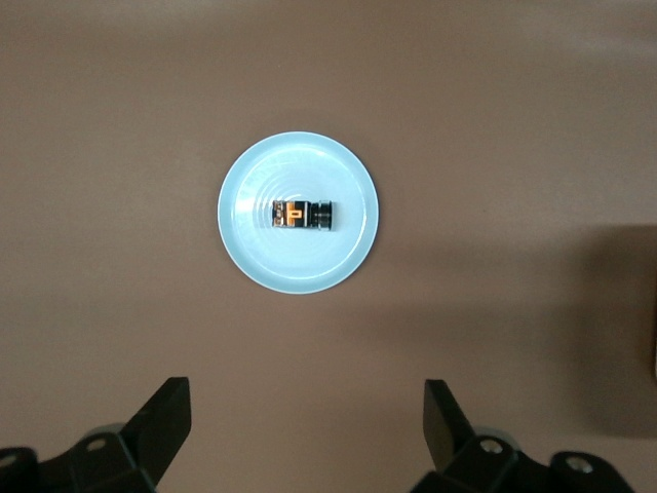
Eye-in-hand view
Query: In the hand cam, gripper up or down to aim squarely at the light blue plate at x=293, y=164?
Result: up
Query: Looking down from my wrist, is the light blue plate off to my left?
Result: Yes.
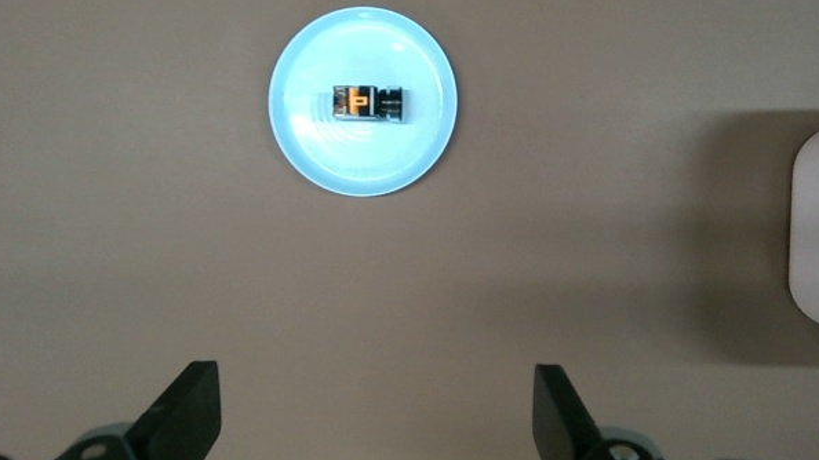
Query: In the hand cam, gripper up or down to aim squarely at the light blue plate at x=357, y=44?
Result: up
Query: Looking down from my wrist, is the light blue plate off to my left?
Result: Yes.
